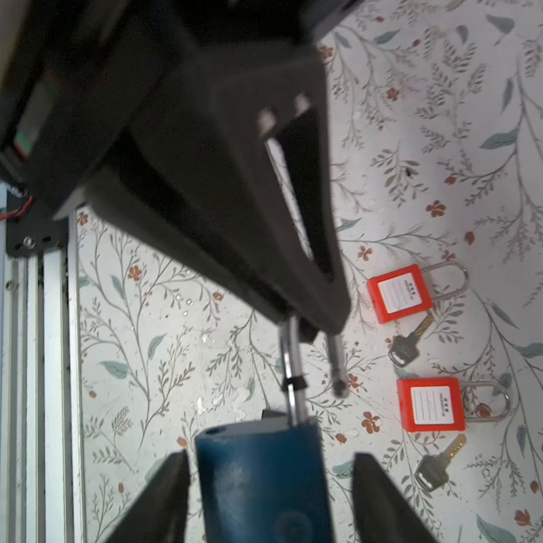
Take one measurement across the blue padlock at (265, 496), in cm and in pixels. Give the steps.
Actual size ≈ 3.5 cm
Opposite edges: (203, 504), (326, 489)
Apparent size = sqrt((326 - 203)^2 + (504 - 489)^2) = 124 px
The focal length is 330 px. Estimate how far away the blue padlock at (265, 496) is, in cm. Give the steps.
Distance from the camera = focal length * actual size / apparent size = 330 * 3.5 / 124 = 9.3 cm
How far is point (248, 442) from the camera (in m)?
0.089
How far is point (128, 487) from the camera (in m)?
0.310
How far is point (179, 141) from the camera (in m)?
0.066
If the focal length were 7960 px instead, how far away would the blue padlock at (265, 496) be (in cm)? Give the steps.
Distance from the camera = focal length * actual size / apparent size = 7960 * 3.5 / 124 = 224.7 cm
